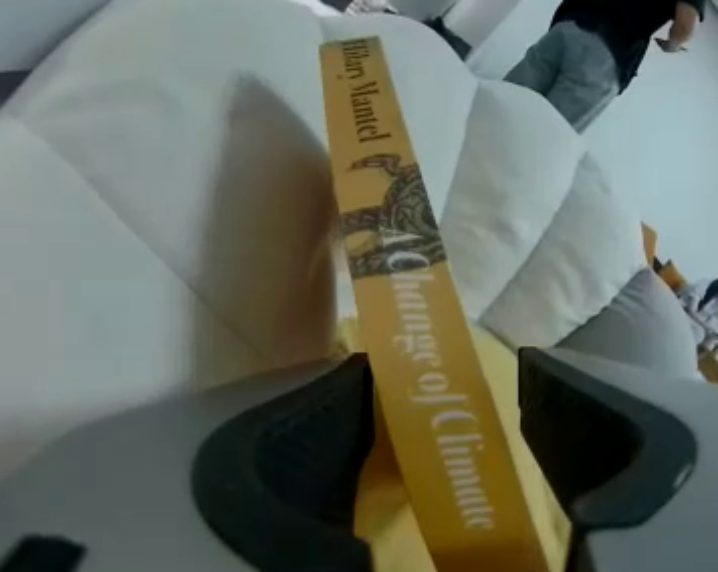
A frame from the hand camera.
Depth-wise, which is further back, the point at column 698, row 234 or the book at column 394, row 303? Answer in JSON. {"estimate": "point at column 698, row 234"}
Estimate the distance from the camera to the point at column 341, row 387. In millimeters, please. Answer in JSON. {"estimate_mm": 79}
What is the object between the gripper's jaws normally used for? Reading
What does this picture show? A gripper's dark jaws are around a yellow-orange book, A Change of Climate by Hilary Mantel, in front of a puffy white cushioned surface, with a person standing in the background.
